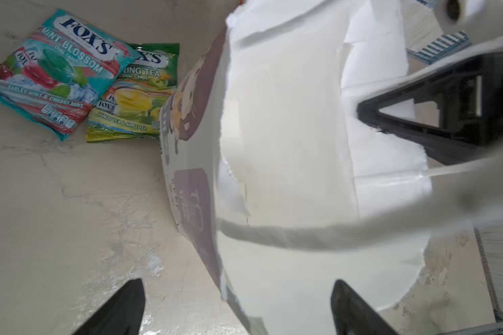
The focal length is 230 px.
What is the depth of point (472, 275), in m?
0.58
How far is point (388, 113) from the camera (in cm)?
18.7
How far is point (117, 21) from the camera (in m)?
0.39
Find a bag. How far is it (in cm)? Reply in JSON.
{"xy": [51, 80], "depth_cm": 30.7}
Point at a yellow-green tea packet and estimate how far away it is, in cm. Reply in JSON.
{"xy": [123, 116], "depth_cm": 33.3}
